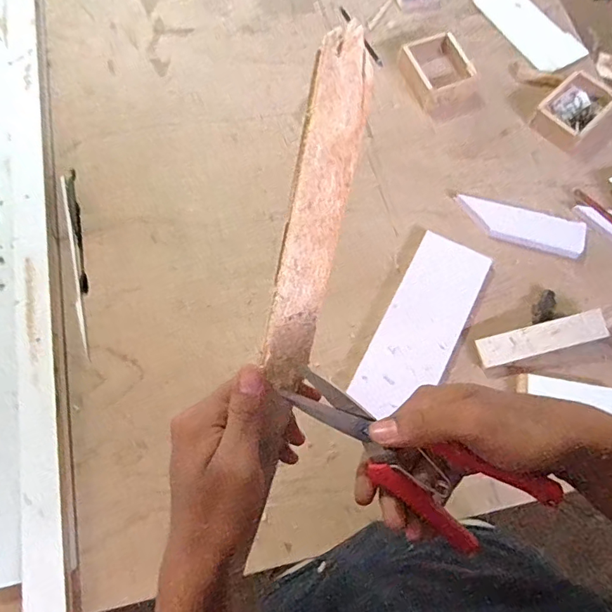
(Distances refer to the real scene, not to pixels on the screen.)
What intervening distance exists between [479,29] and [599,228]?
47.5 centimetres

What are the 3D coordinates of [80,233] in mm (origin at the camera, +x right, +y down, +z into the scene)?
(-379, -121, 786)

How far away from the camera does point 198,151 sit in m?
0.844

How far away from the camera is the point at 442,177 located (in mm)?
838

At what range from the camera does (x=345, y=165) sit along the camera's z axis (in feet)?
0.934

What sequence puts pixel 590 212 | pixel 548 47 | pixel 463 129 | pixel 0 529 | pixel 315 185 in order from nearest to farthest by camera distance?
pixel 315 185, pixel 0 529, pixel 590 212, pixel 463 129, pixel 548 47

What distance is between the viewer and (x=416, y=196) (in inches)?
32.40

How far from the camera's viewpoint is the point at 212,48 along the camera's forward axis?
36.60 inches

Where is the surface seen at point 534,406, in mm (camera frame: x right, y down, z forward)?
(142, 63, 285)

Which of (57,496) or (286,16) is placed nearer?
(57,496)

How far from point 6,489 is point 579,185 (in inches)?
39.36

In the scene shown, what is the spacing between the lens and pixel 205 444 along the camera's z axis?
11.06 inches

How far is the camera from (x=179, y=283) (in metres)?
0.767

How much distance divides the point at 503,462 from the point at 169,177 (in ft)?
2.422

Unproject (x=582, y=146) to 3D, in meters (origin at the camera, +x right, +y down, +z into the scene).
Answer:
(0.482, -0.277, 0.818)

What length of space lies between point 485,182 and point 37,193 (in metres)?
0.760

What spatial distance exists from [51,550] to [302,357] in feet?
1.670

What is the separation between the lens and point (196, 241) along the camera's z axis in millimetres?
787

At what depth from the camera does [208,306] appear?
2.467 feet

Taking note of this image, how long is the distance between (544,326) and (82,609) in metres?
0.770

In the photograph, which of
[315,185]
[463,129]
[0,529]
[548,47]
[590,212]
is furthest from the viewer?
[548,47]

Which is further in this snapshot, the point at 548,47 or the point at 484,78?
the point at 548,47

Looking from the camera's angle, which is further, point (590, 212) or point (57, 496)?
point (590, 212)
